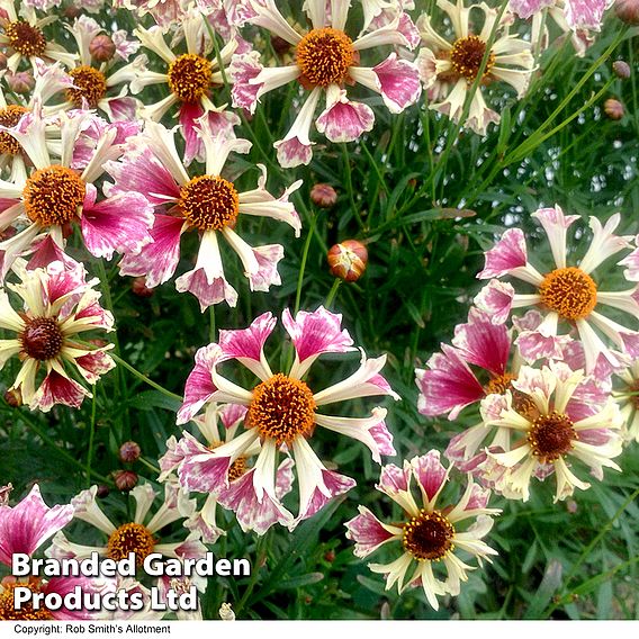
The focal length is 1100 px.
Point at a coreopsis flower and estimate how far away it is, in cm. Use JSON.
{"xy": [286, 408], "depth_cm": 23.7}
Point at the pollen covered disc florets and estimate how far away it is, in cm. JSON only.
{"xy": [281, 408], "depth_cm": 23.6}
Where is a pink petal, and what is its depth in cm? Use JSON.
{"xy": [316, 333], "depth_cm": 23.4}
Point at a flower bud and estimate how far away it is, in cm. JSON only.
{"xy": [348, 260], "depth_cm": 24.7}
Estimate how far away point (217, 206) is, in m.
0.250
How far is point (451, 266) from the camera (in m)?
0.295
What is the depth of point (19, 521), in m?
0.236
